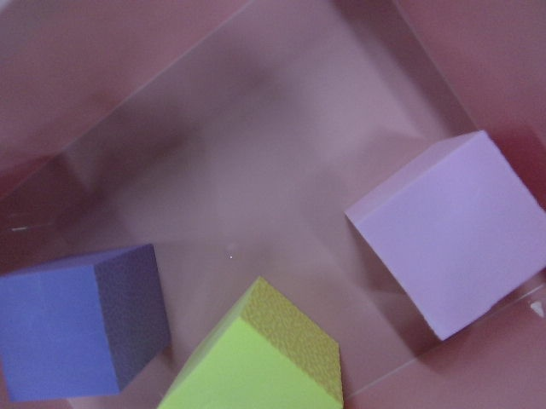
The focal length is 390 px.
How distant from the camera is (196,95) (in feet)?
0.775

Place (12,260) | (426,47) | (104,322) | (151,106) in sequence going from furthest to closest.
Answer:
(12,260)
(151,106)
(426,47)
(104,322)

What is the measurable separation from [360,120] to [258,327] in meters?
0.128

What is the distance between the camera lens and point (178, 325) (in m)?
0.250

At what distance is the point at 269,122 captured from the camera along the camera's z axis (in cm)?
23.3

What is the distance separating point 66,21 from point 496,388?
0.782 feet

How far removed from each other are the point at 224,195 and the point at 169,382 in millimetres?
127

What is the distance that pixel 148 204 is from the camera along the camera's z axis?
24.7cm

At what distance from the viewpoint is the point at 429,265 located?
0.164m

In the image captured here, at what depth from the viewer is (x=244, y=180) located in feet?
0.778

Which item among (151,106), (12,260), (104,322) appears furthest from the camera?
(12,260)

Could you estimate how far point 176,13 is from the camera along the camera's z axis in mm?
188

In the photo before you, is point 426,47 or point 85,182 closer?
point 426,47

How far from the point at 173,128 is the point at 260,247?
90 millimetres

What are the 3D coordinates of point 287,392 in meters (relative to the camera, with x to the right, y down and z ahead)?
(0.006, 0.083, 0.172)

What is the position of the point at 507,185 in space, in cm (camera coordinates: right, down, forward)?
(9.4, -0.7, 15.8)

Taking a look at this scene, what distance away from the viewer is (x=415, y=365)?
227 mm

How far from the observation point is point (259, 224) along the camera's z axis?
238 mm

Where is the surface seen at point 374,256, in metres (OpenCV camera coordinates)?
(0.059, 0.031, 0.230)

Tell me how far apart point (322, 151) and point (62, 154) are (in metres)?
0.163

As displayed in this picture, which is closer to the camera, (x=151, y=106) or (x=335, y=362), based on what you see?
(x=335, y=362)

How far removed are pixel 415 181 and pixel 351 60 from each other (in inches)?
3.76

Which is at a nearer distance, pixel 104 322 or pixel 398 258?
pixel 398 258
